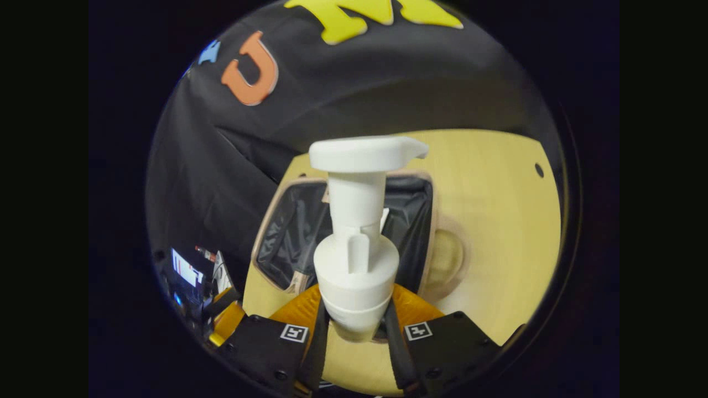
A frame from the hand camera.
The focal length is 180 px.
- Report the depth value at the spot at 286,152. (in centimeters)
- 57.2cm
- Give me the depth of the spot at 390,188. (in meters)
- 0.350m
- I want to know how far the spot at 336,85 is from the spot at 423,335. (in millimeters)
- 578mm
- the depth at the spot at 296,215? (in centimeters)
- 44.4cm
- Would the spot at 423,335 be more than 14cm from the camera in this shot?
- No
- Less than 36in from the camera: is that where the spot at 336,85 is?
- Yes
